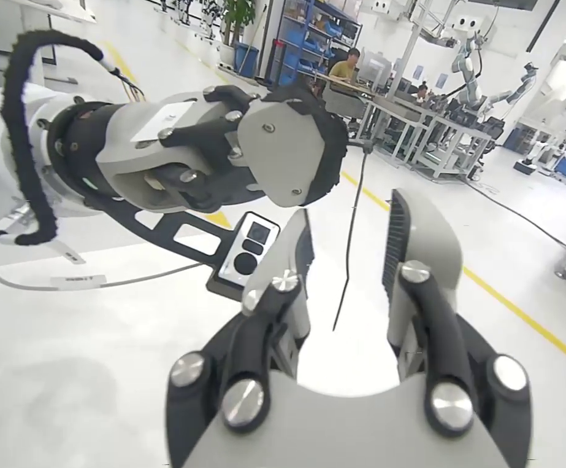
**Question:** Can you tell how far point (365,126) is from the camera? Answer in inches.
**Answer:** approx. 160.8 inches

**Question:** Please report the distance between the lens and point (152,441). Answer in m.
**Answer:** approx. 0.300 meters

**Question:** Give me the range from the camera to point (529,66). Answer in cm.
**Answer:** approx. 287.1 centimeters

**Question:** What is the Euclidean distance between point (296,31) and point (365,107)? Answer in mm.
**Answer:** approx. 1801 millimeters

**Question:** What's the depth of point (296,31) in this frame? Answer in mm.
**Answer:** approx. 4348 millimeters

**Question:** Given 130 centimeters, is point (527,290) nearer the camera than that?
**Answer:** nope

